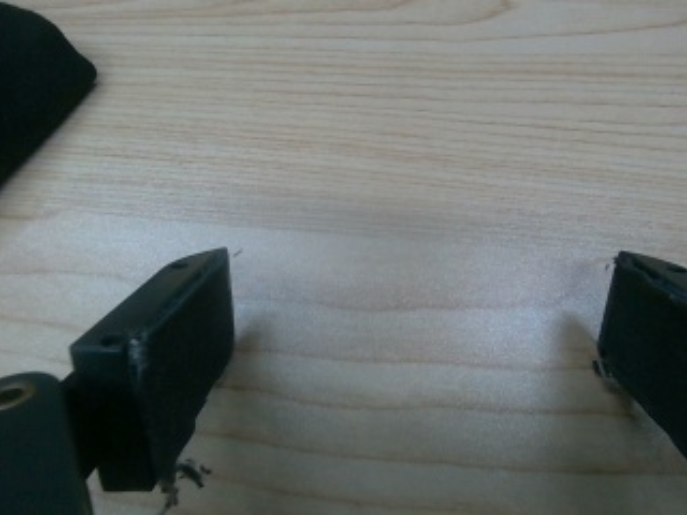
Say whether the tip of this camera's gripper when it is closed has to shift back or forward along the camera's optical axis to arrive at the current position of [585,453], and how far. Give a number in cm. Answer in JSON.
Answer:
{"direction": "back", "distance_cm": 2.3}

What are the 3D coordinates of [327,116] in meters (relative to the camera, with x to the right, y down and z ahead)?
(-0.004, -0.040, 0.134)

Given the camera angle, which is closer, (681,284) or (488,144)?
(681,284)

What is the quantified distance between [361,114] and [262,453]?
92mm

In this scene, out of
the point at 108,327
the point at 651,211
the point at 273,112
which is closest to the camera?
the point at 108,327

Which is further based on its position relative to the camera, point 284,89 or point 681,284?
point 284,89

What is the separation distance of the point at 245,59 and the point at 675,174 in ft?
0.421

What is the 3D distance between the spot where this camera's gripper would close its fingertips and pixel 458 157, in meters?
0.039

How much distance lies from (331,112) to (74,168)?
0.072 metres

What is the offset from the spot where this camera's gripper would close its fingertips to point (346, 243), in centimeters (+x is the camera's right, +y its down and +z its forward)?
(-1.5, -1.0, 0.3)

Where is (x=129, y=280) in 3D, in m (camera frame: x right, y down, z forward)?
(-0.050, 0.005, 0.113)

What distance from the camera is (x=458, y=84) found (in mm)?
138

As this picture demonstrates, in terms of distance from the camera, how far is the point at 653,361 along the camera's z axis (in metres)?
0.072

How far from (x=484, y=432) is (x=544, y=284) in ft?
0.122

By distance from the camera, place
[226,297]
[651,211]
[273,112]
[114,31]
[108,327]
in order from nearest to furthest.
[108,327] < [226,297] < [651,211] < [273,112] < [114,31]

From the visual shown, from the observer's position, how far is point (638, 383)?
7.5 centimetres

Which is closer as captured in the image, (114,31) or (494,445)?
(494,445)

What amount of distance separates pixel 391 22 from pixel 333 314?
0.339 feet

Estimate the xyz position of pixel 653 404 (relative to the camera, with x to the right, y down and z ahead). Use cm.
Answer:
(5.0, 2.4, 7.2)

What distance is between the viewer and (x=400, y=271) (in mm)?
110

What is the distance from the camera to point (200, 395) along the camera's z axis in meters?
0.078

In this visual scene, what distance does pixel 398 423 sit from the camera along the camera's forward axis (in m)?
0.094

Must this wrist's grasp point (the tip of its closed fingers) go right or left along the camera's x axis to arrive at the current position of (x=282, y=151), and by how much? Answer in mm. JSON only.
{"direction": "left", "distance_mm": 32}

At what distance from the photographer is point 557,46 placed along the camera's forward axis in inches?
5.65

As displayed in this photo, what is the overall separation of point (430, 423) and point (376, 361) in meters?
0.017

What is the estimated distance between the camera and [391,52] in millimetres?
146

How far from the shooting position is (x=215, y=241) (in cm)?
11.7
